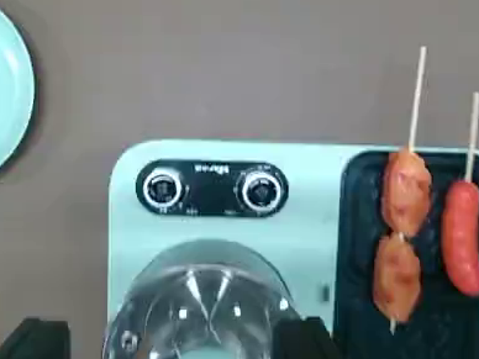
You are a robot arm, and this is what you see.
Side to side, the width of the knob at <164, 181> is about 3.5cm.
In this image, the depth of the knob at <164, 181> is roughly 42.7cm.
